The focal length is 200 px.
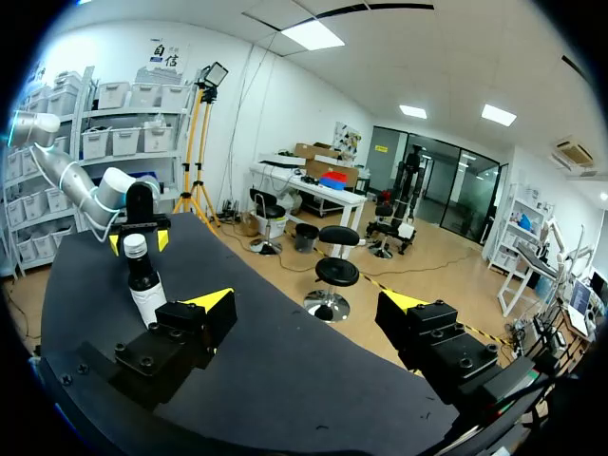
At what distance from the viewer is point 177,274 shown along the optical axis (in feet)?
1.472

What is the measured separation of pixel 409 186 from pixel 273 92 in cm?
241.5

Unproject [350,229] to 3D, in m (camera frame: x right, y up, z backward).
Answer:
(0.307, -0.021, -1.487)

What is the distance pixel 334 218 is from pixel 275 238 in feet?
4.561

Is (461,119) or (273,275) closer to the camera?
(273,275)

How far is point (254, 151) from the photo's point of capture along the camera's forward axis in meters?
2.639

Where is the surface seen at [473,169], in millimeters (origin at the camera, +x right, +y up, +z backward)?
(3926, 1363, -3438)

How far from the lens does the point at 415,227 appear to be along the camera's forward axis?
3.890 m

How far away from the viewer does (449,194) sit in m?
3.986

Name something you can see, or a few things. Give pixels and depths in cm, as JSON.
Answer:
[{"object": "bottle", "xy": [145, 280], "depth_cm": 22.5}]

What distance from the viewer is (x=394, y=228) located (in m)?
2.568

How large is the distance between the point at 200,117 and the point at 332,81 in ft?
8.299

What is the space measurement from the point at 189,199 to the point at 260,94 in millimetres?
1741

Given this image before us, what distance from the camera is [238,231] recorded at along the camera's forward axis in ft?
7.786

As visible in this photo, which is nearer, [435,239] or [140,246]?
[140,246]

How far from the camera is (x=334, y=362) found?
31.2cm

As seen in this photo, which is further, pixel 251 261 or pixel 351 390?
pixel 251 261

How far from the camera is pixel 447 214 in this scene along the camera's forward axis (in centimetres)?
412.5
